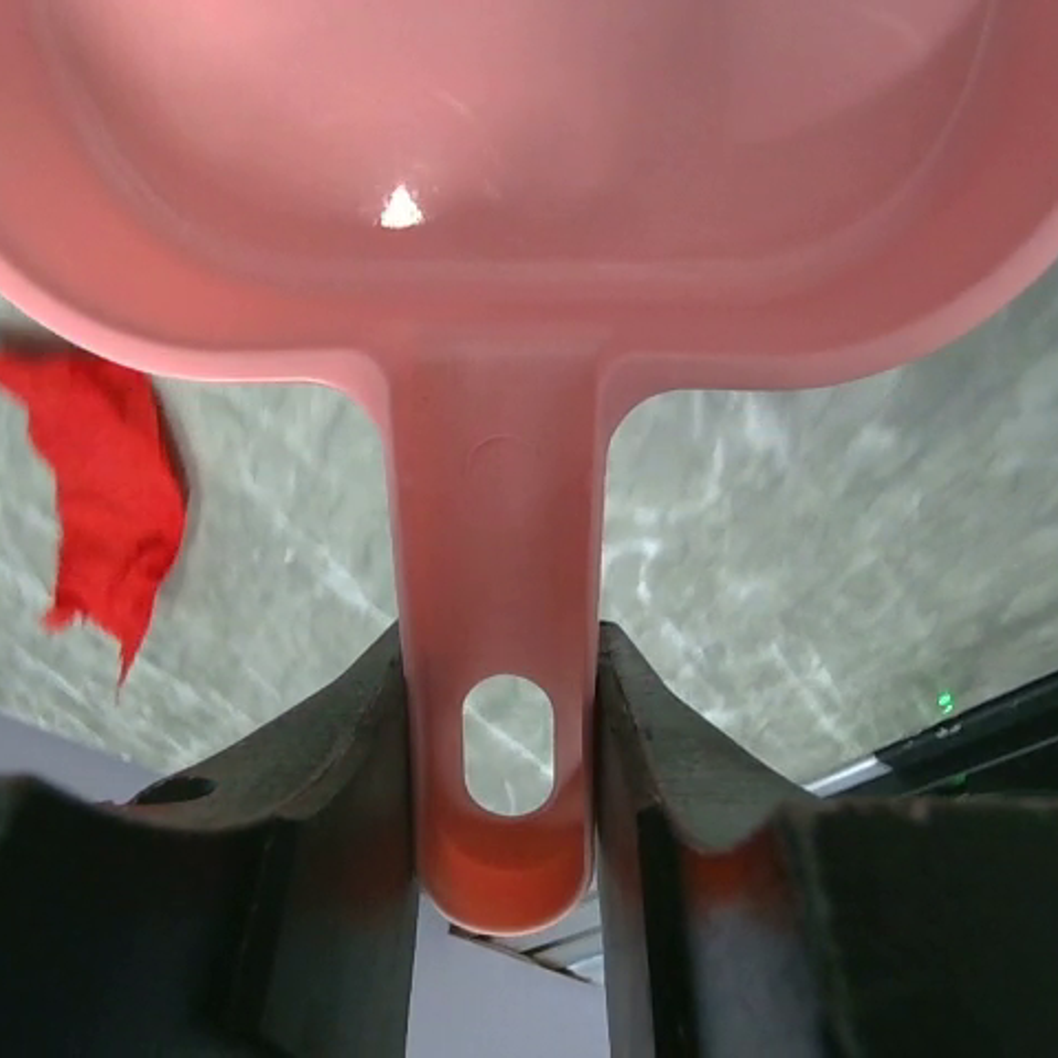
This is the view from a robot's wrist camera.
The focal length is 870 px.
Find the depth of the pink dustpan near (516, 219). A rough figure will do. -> 12 centimeters.
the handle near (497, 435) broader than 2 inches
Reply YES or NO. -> NO.
